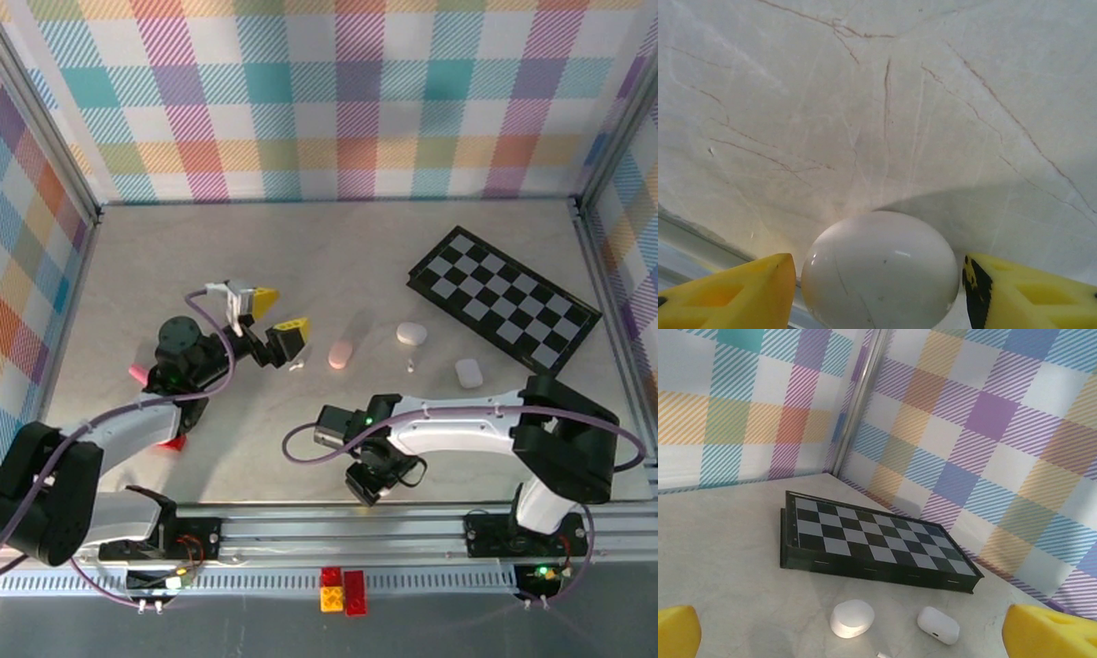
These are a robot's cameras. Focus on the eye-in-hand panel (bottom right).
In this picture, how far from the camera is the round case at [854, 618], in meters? around 0.366m
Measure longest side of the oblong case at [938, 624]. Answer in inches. around 2.3in
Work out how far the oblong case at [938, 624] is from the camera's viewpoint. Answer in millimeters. around 417mm
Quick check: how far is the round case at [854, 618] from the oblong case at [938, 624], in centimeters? around 13.2cm
